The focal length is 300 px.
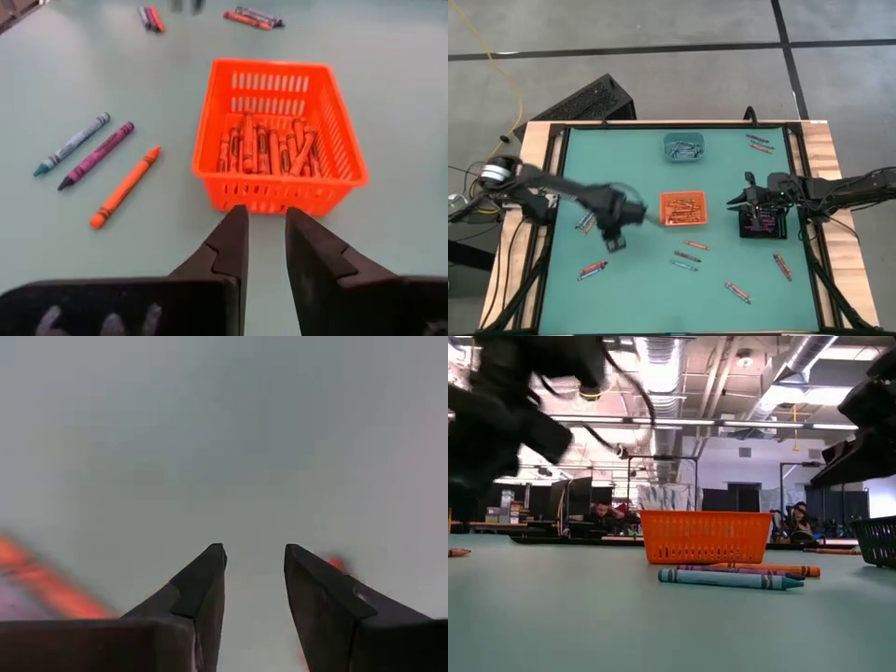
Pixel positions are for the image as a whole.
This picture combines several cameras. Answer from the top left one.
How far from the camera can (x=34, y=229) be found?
22.9cm

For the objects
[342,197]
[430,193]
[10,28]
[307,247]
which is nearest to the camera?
[307,247]

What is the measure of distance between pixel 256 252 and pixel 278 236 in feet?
0.069

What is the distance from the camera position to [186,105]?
333 mm

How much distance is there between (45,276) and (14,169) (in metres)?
0.114

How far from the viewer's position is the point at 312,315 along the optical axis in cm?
7.4

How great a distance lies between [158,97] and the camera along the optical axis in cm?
34.3

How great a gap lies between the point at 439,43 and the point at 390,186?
0.339 metres

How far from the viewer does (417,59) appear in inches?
16.07

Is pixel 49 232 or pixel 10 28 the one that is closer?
pixel 49 232

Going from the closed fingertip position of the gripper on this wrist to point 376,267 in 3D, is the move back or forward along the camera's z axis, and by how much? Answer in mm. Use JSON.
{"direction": "back", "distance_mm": 46}

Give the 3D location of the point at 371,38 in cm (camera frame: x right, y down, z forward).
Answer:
(22.8, -19.9, 45.1)

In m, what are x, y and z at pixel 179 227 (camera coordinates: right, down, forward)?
(-0.033, 0.045, 0.230)

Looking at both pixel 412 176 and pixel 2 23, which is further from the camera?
pixel 2 23

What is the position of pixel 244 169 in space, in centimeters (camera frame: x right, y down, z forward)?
(1.7, 0.1, 25.1)

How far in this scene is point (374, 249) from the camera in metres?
0.215

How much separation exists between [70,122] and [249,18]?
322 mm

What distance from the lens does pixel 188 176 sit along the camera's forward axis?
26.4 cm

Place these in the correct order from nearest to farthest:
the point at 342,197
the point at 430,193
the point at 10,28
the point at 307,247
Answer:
1. the point at 307,247
2. the point at 342,197
3. the point at 430,193
4. the point at 10,28

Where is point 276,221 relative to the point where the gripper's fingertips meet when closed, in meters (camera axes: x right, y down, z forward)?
(0.024, 0.022, 0.122)

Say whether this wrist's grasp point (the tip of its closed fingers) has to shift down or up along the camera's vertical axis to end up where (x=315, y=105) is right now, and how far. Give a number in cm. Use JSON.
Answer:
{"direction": "up", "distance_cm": 8.0}

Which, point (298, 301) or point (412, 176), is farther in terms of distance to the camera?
point (412, 176)

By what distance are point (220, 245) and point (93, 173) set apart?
0.223 metres

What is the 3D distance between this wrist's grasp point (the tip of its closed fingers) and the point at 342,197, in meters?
0.113

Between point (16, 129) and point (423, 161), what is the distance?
394 millimetres

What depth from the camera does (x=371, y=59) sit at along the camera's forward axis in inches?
16.01

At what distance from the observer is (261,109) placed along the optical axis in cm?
31.2
